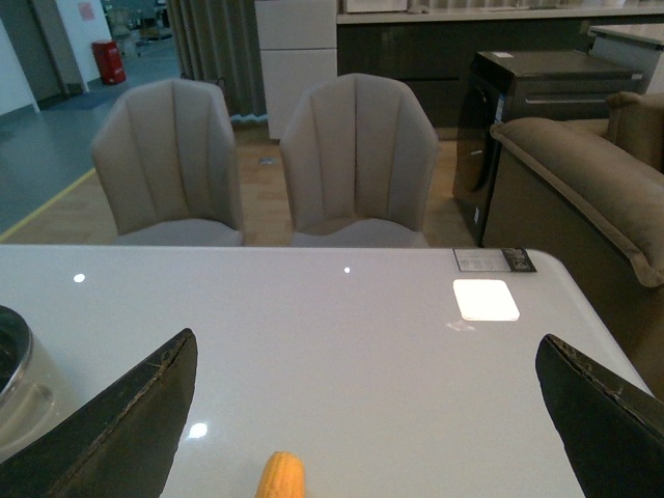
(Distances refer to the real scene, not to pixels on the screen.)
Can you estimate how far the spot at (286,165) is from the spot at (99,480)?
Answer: Approximately 114.0 cm.
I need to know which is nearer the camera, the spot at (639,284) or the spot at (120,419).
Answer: The spot at (120,419) is closest.
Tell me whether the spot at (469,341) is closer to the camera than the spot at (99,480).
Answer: No
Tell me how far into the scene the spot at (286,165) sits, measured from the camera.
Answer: That's 116.5 cm.
